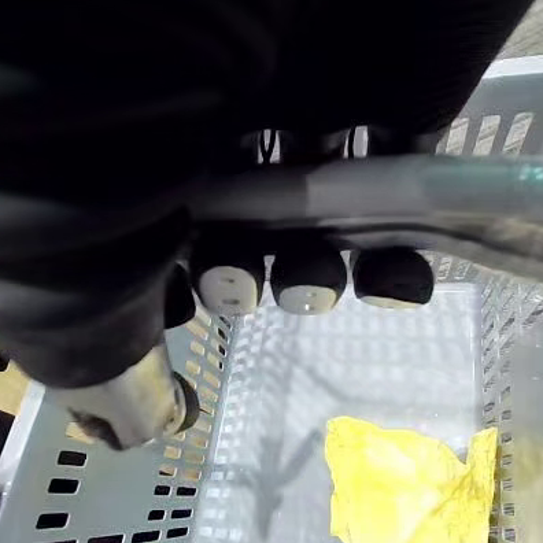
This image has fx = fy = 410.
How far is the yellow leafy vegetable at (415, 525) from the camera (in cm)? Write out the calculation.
Real size: about 9.4 cm
Edges: (329, 525), (488, 525)
Size in pixels = 488 - 329 = 159 px
Depth = focal length * real size / size in pixels = 410 * 9.4 / 159 = 24.2 cm
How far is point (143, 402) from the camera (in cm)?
8.7
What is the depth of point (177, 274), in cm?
10.4
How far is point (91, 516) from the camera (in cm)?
22.6
